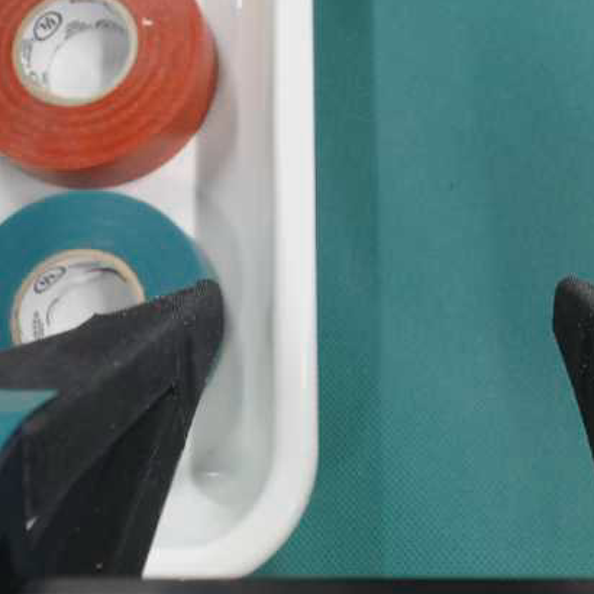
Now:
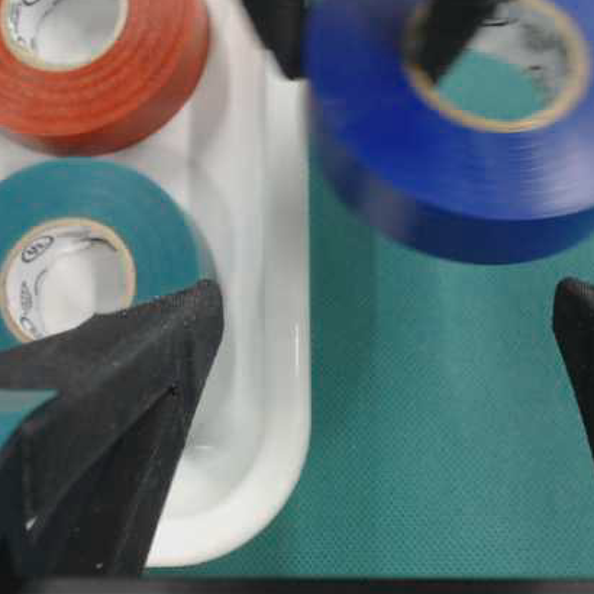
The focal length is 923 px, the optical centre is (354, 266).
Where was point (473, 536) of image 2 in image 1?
[479, 563]
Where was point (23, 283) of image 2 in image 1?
[36, 313]
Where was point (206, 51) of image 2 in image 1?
[214, 85]
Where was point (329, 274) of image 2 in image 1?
[336, 303]
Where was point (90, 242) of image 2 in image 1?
[101, 272]
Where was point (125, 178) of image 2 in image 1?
[135, 210]
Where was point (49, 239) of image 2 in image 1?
[61, 270]
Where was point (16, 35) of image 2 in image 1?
[28, 70]
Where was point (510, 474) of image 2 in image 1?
[515, 500]
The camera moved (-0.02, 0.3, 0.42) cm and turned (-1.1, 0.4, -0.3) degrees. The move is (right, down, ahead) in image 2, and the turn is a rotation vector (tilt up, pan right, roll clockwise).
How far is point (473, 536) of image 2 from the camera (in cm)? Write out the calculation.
In image 1: (479, 563)
Lens distortion: small
Without the rotation = (479, 563) rotated by (1.1, -0.4, 0.3) degrees = (470, 544)
Parallax in y = 544 - 536 = 8 px, too small to triangulate
Depth ≈ 23.8 cm
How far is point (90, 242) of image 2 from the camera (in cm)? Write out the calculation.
In image 1: (101, 272)
Lens distortion: small
Without the rotation = (101, 272) rotated by (1.1, -0.4, 0.3) degrees = (94, 253)
Parallax in y = 253 - 242 = 11 px
Pixels from centre = 253 - 266 = -13 px
Depth = (focal length · move down - pixels from centre · move ahead) / parallax = (923 · 0.3 - (-13) · 0.42) / 11 = (276.9 - (-5.46)) / 11 = 282.36 / 11 = 25.7 cm
